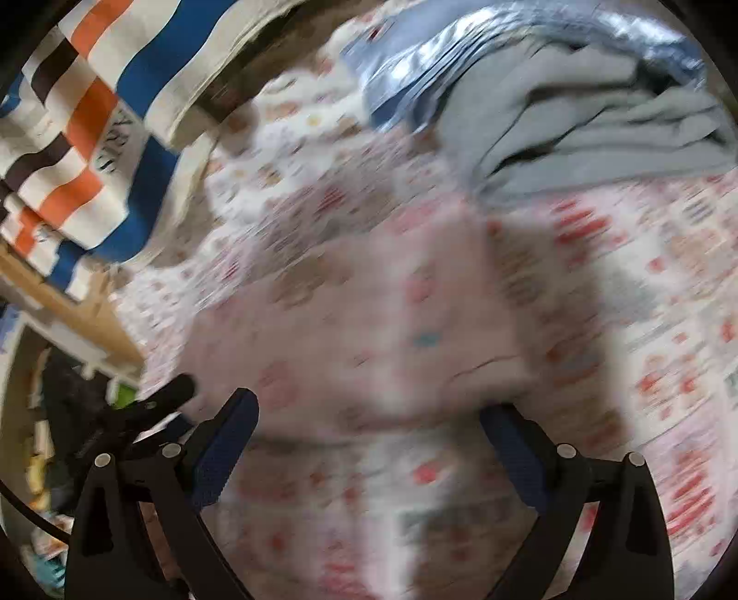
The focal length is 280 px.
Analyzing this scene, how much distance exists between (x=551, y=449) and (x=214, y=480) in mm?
105

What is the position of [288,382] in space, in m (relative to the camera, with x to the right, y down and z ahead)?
(-0.047, 0.041, 0.154)

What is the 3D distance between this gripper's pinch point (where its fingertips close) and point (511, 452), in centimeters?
6.9

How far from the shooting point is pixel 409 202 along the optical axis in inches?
8.42

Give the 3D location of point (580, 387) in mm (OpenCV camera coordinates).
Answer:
(89, 33, 93)

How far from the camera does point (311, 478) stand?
0.465 ft

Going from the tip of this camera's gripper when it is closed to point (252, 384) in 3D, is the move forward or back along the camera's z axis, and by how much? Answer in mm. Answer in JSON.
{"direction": "forward", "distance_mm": 39}

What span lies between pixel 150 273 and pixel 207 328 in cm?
40.5

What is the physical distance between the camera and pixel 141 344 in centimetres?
57.6

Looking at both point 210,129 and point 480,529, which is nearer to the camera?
point 480,529

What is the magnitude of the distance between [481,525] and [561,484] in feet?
0.184

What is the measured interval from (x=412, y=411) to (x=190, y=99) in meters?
0.340

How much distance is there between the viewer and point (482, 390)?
104 mm

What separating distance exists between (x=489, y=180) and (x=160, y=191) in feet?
1.348

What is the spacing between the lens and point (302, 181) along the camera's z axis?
370mm

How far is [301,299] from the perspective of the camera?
178mm

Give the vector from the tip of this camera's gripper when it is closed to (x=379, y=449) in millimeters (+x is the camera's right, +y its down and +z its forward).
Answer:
(3, 33, 1)

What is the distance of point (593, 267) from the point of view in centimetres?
11.0

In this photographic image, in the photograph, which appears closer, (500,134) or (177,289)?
(500,134)

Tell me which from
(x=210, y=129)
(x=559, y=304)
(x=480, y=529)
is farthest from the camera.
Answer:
(x=210, y=129)

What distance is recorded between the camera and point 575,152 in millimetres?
119

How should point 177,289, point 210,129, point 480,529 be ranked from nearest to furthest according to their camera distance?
point 480,529 < point 210,129 < point 177,289

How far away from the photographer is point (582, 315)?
4.16 inches

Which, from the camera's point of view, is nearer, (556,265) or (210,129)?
(556,265)

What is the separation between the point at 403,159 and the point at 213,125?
24.6 cm

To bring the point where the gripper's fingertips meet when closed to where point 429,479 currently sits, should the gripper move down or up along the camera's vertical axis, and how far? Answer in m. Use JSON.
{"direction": "down", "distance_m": 0.039}

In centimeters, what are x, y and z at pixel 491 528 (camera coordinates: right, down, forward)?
(5.0, 9.1, 8.4)
